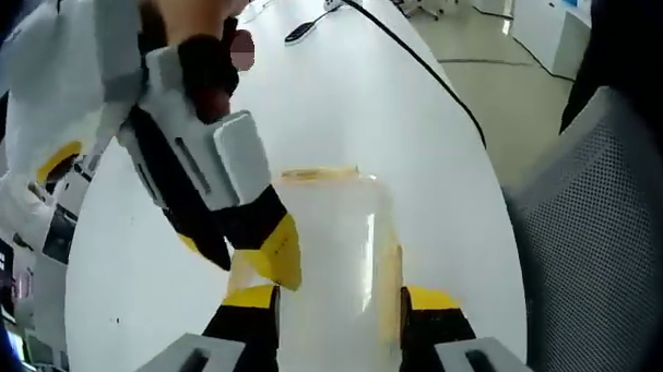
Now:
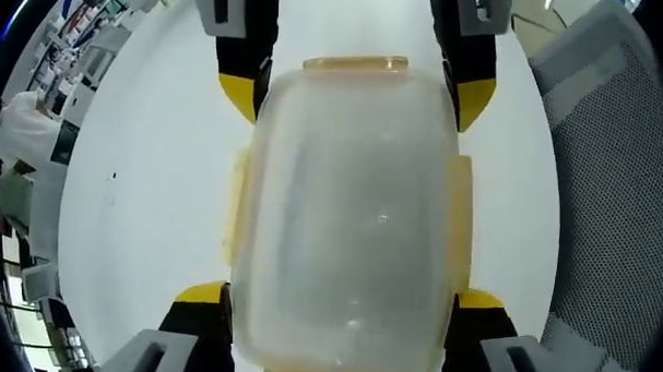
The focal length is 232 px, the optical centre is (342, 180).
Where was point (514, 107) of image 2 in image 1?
[482, 277]
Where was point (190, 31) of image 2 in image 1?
hidden
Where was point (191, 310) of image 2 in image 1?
on the gripper
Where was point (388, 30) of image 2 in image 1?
[340, 206]
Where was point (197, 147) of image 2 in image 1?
[186, 330]
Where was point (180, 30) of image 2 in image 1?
hidden
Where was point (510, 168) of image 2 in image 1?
hidden
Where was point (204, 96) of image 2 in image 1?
[180, 277]
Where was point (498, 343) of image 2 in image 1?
on the gripper
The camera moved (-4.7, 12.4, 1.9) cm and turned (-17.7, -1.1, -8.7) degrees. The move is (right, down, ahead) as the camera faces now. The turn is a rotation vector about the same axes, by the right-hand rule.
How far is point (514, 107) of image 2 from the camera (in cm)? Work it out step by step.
Same point in image 1: (482, 277)
Lens distortion: too large to triangulate
Depth by eye ≈ 17.3 cm
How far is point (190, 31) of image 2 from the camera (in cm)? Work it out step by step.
Same point in image 1: hidden, so can't triangulate
Depth by eye ≈ 31.8 cm
